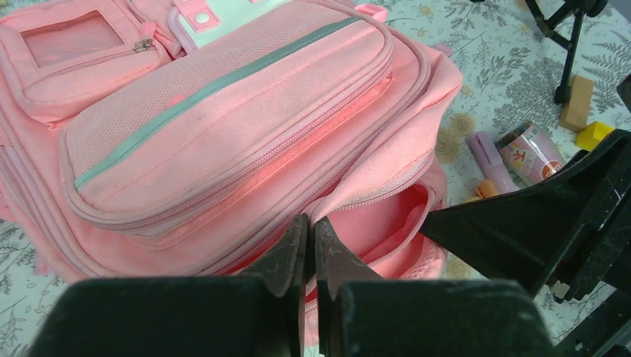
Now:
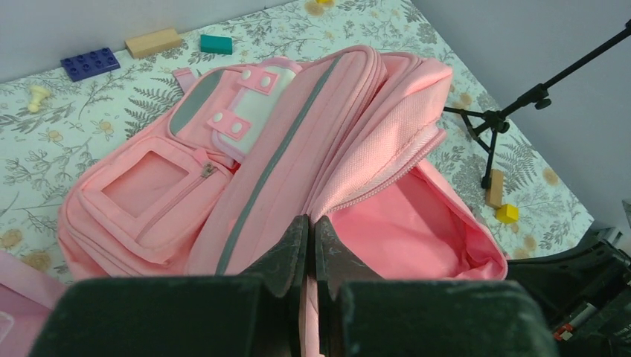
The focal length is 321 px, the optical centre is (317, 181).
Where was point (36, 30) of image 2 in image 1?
out of view
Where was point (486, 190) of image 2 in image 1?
[562, 106]
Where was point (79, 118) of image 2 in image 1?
hidden
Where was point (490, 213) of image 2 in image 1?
[567, 138]
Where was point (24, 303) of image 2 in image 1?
out of view
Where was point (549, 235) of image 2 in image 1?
out of view
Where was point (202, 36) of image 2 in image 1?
out of view
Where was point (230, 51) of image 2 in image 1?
out of view
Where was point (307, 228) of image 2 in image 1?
on the gripper
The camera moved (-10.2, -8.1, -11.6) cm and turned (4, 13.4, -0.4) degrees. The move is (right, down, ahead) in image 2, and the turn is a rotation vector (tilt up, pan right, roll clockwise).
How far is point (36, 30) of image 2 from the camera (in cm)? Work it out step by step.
Same point in image 1: out of view, so can't triangulate
Estimated depth ≈ 38.1 cm
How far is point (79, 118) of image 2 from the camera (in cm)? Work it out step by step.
Same point in image 1: hidden, so can't triangulate
Estimated depth ≈ 42.1 cm
